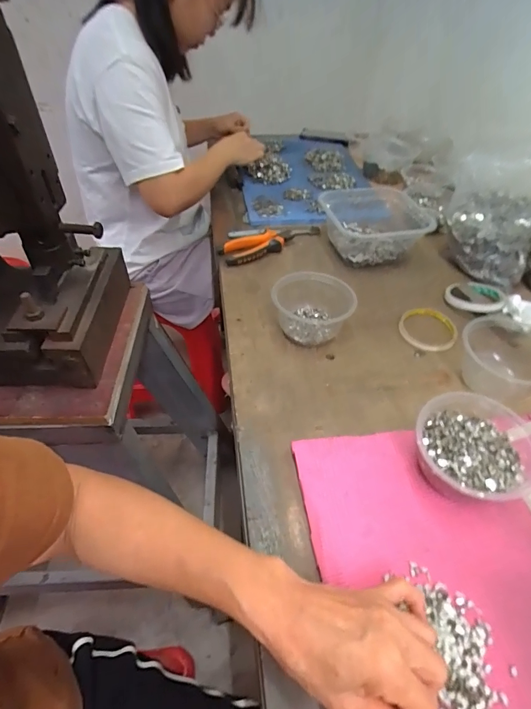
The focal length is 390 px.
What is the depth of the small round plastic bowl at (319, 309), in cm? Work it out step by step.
Edge pixels: (272, 303), (357, 303)
Actual size across the view: about 12.3 cm
Size in pixels = 357 - 272 = 85 px
Distance = focal length * actual size / size in pixels = 390 * 12.3 / 85 = 56.4 cm
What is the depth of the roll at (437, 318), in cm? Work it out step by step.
Edge pixels: (398, 330), (457, 330)
Actual size across the view: about 8.8 cm
Size in pixels = 457 - 398 = 59 px
Distance = focal length * actual size / size in pixels = 390 * 8.8 / 59 = 58.2 cm
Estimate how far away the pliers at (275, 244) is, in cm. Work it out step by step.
Edge pixels: (219, 255), (320, 231)
Actual size across the view: about 19.5 cm
Size in pixels = sqrt((320 - 219)^2 + (255 - 231)^2) = 104 px
Distance = focal length * actual size / size in pixels = 390 * 19.5 / 104 = 73.1 cm
